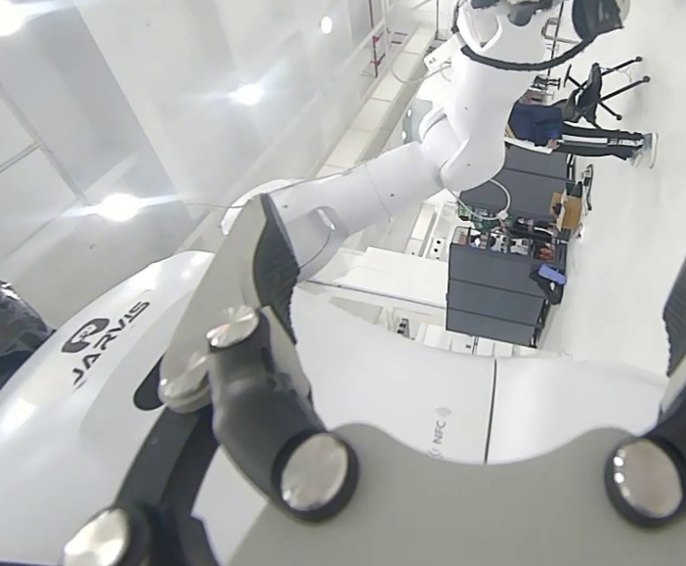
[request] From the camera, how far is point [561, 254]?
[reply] Around 472.1 centimetres.
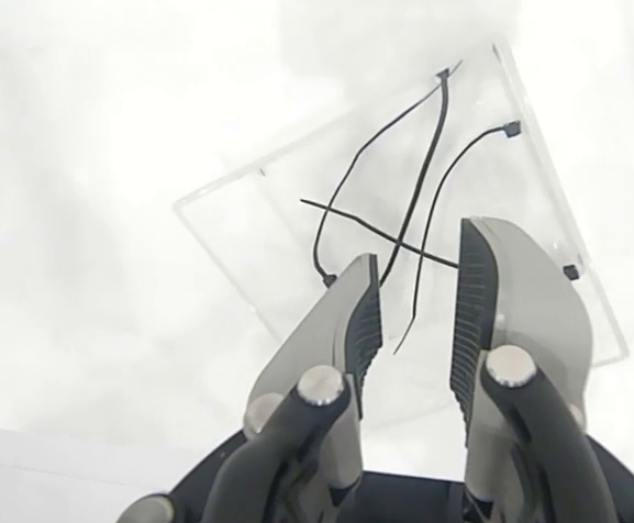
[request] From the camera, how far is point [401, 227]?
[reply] Around 16.7 centimetres.
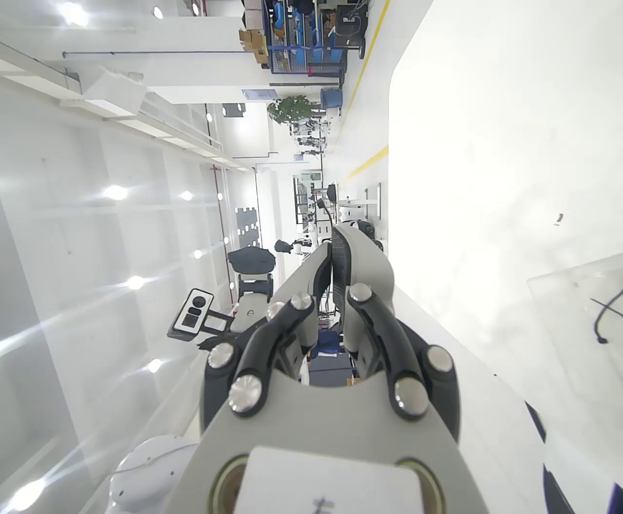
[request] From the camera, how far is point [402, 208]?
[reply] Around 56.1 centimetres.
